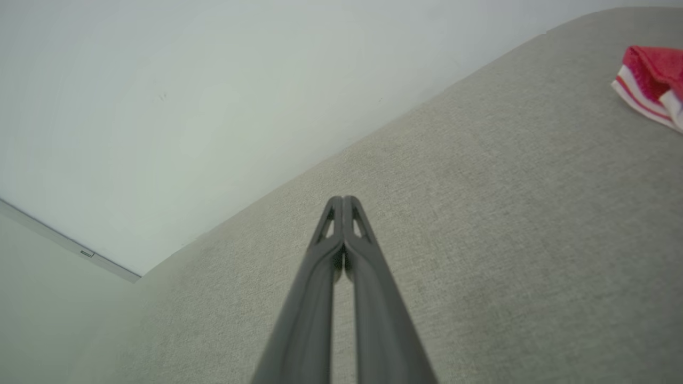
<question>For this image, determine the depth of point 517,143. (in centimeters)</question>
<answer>Approximately 23 centimeters</answer>
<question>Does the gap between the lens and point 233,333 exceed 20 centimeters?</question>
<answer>Yes</answer>
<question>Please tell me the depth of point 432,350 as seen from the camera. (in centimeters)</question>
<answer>Approximately 16 centimeters</answer>
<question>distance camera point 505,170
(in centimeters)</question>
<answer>Approximately 21 centimeters</answer>
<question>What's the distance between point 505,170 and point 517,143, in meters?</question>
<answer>Approximately 0.03 meters</answer>
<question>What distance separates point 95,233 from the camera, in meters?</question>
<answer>Approximately 0.82 meters</answer>
